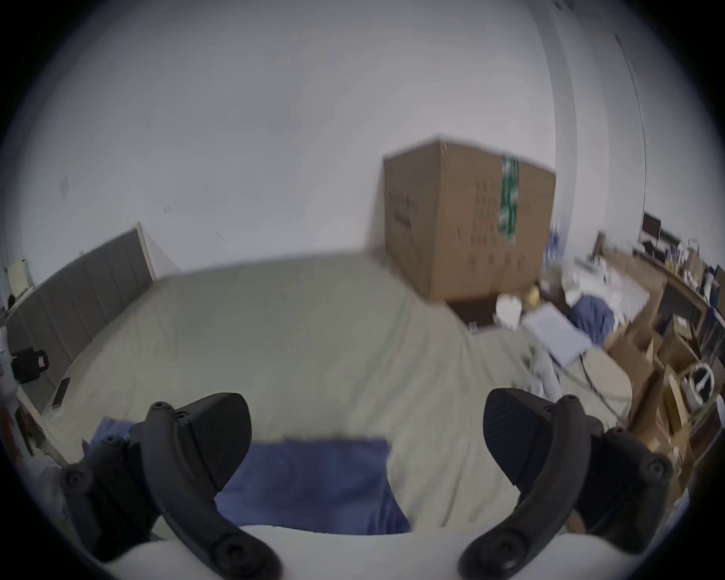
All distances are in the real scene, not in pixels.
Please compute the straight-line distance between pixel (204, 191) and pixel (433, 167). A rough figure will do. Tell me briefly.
Around 1.12 m.
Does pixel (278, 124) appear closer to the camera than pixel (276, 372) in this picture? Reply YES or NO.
NO.
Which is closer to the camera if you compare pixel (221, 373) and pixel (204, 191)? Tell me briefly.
That's pixel (221, 373).
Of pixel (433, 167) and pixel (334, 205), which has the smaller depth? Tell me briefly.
pixel (433, 167)
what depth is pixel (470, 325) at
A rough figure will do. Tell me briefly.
It's roughly 0.58 m from the lens.
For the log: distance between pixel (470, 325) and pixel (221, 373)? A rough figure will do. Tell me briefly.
I'd say 0.67 m.
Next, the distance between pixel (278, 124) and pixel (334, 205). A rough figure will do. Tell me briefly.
It comes to 0.52 m.
